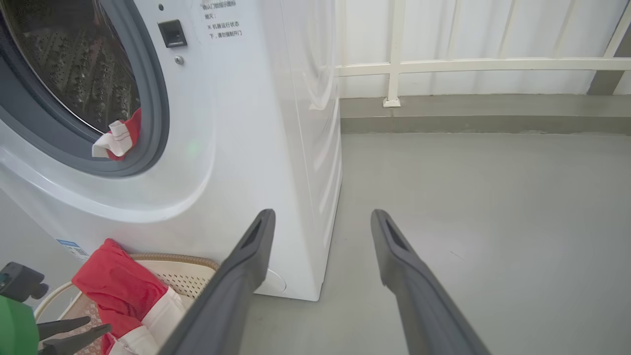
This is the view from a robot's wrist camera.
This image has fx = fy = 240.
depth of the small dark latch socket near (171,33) The distance from the camera to the small dark latch socket near (171,33) is 21.2 centimetres.
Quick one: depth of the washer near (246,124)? The washer near (246,124) sits 23.2 centimetres from the camera.
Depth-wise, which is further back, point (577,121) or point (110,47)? Comparing point (110,47) and point (577,121), the more distant object is point (577,121).
